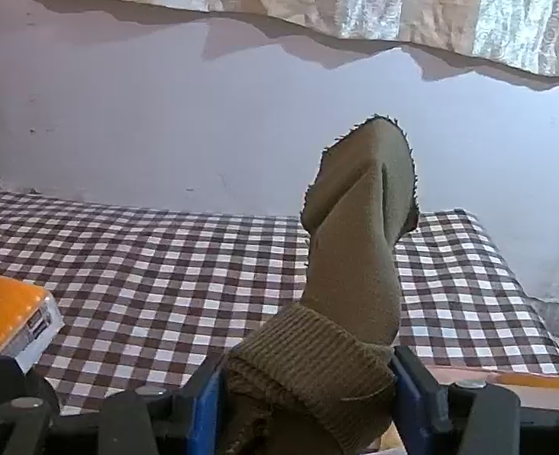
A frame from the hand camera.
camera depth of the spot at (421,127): 43.5 in.
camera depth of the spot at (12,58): 44.8 in.
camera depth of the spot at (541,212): 45.0 in.
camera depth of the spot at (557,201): 44.4 in.
